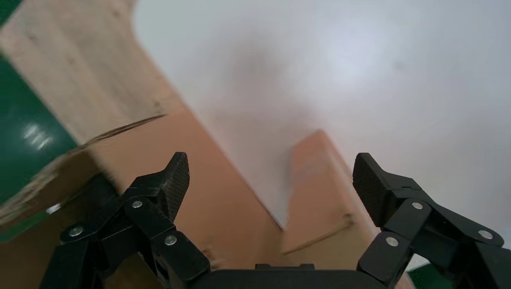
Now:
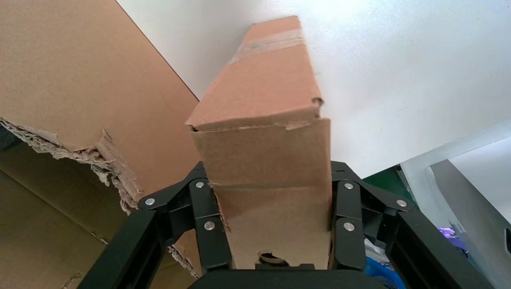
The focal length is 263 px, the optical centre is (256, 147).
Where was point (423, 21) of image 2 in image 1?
[448, 135]
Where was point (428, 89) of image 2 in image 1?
[463, 185]
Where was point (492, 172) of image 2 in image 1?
out of view
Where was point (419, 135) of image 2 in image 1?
hidden
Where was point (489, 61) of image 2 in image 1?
out of view
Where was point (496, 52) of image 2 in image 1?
out of view
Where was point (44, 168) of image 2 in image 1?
hidden
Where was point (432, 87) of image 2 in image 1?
[466, 183]
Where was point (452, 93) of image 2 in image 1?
[487, 189]
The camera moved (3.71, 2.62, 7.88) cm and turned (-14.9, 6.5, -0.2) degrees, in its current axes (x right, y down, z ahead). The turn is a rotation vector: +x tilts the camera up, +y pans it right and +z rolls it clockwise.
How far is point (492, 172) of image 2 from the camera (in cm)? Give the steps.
Same point in image 1: out of view, so can't triangulate
Depth ≈ 59.9 cm
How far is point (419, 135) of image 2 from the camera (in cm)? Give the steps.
Same point in image 1: hidden, so can't triangulate
Depth ≈ 35.6 cm
